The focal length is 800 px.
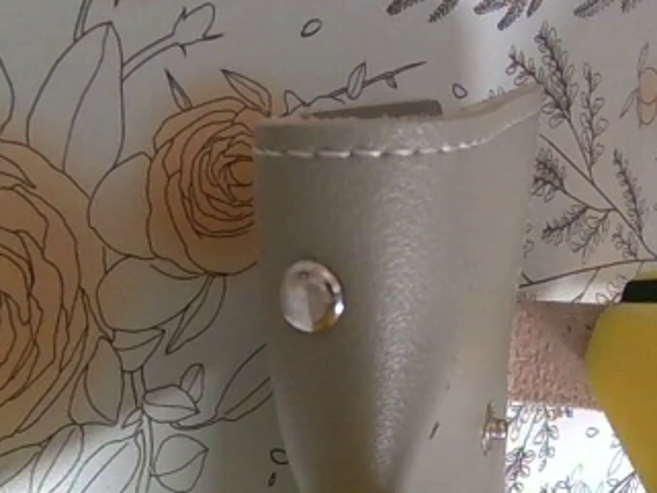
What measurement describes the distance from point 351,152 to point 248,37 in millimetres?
52

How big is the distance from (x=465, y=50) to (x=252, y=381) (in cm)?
7.2

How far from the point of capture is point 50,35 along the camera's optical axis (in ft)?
0.325

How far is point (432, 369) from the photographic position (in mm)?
83

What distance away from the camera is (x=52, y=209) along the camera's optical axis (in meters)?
0.102

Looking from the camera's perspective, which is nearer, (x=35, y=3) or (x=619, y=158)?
(x=35, y=3)

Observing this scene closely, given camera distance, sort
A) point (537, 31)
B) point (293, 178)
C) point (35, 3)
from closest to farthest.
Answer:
point (293, 178) < point (35, 3) < point (537, 31)

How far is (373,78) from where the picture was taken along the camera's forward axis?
0.134 metres

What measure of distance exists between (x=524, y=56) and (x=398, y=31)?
3.6cm

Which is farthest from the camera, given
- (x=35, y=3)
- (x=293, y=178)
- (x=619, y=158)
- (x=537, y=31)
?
(x=619, y=158)

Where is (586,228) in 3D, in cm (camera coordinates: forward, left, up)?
(18.1, -5.9, 0.4)

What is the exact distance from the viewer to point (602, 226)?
186 millimetres

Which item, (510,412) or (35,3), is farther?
(510,412)

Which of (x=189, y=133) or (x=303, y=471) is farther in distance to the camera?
(x=189, y=133)

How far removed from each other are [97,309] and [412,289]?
1.95 inches

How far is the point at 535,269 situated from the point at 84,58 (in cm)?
10.6

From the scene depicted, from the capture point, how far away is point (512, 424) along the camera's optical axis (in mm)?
173

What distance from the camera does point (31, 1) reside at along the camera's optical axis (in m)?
0.097

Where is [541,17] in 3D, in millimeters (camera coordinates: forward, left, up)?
(161, -43, 46)

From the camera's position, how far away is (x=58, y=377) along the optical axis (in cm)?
10.5

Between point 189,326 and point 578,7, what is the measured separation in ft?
0.356

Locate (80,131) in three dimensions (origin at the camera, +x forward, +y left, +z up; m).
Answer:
(0.103, 0.032, 0.015)

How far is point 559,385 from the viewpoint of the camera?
15.5cm
